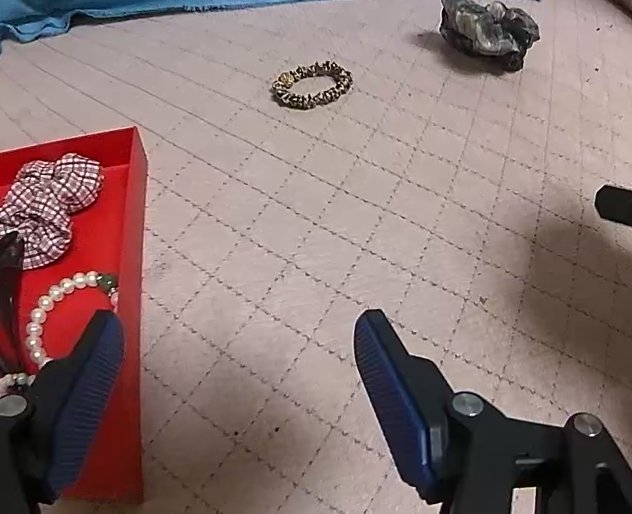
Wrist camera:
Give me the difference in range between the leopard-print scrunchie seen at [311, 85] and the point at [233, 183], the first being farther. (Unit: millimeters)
59 mm
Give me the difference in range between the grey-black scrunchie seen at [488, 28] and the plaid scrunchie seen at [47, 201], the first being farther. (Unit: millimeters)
100 mm
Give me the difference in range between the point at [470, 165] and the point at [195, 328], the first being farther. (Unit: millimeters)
72 mm
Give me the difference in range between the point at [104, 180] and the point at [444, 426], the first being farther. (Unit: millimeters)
204 mm
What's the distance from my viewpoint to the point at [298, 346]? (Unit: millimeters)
229 mm
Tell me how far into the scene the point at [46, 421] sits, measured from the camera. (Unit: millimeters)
67 mm
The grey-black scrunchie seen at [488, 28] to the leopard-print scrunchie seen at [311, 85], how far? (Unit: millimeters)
170 mm
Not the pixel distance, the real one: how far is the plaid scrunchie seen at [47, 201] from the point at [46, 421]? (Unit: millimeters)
205 mm
